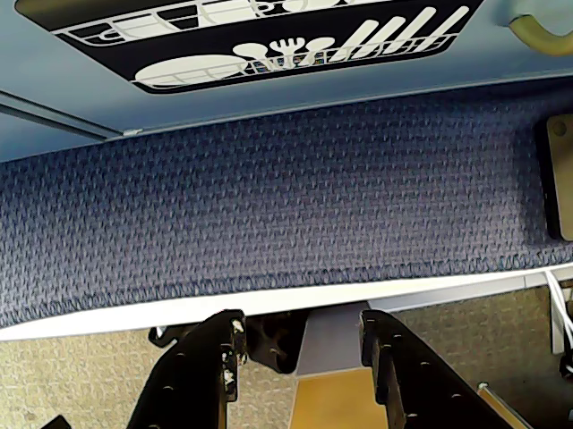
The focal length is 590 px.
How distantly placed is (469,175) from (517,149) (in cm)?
2.2

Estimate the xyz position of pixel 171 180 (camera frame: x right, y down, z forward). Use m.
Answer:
(-0.055, -0.012, 0.236)

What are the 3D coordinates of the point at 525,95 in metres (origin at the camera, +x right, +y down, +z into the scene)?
(0.087, -0.046, 0.229)

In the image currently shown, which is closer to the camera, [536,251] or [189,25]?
[189,25]

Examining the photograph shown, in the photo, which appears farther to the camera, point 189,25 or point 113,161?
point 113,161

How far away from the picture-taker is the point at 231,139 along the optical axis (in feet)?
0.767

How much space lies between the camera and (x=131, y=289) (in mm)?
242

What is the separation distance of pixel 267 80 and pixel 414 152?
71 millimetres

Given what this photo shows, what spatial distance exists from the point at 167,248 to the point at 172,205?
18mm

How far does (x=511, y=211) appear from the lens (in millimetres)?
235

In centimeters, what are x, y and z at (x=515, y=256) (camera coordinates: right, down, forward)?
(8.6, 1.9, 23.8)

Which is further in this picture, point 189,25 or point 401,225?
point 401,225

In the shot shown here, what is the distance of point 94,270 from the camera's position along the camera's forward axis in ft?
0.792

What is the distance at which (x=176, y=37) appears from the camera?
0.145 m

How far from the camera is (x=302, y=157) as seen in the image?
0.769ft

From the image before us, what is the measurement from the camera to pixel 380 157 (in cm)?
23.4

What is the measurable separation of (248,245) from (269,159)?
3.6cm

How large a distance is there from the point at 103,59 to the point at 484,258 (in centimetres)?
16.5

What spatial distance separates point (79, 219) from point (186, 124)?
2.37 inches

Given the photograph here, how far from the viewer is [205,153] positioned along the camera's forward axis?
0.235 metres

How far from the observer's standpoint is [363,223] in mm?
237
